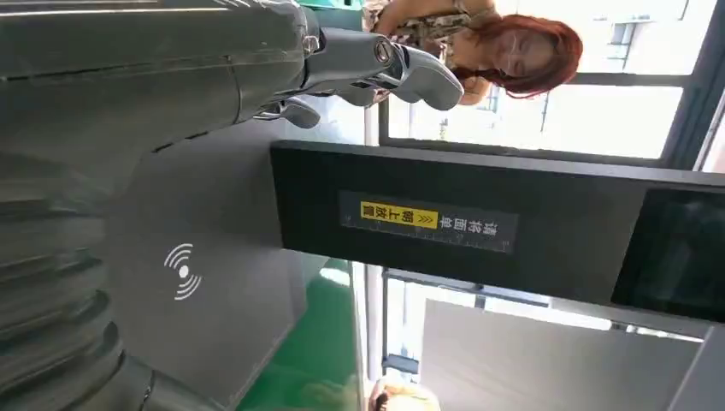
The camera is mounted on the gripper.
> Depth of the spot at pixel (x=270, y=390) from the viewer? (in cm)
51.3 centimeters
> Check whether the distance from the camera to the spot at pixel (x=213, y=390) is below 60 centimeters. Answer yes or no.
yes
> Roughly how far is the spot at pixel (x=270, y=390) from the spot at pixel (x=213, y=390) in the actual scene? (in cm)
13.7 centimeters
